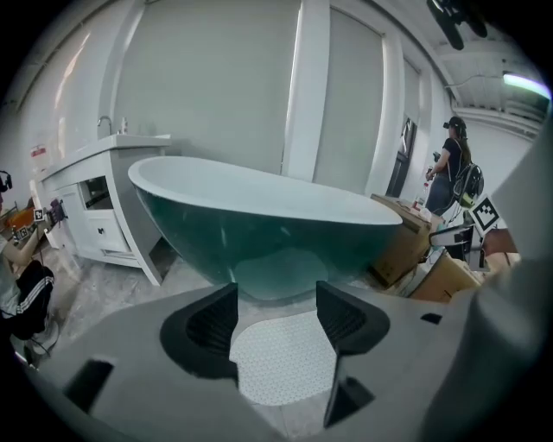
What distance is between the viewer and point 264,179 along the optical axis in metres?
0.84

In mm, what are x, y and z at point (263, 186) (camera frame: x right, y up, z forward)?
(-83, 221, 840)

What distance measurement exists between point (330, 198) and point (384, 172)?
802 millimetres

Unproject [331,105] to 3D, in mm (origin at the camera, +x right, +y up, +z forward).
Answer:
(469, 986, 854)

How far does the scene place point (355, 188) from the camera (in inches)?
50.86

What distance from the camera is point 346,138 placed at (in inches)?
40.03

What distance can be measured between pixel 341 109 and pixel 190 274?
1757mm

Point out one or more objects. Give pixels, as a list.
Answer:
- white vanity cabinet [104, 198]

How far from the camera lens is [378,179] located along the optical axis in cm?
114.6

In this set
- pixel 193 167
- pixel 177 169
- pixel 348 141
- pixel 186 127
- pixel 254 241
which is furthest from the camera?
pixel 348 141

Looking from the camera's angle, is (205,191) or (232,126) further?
(232,126)

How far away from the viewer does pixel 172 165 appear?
48.8 centimetres

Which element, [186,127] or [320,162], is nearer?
[186,127]

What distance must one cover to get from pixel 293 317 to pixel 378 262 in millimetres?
729

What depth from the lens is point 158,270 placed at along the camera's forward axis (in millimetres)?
668

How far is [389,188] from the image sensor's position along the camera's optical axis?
1.51 metres

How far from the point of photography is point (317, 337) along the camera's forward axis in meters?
0.48

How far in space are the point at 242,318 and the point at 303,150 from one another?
1.10 metres
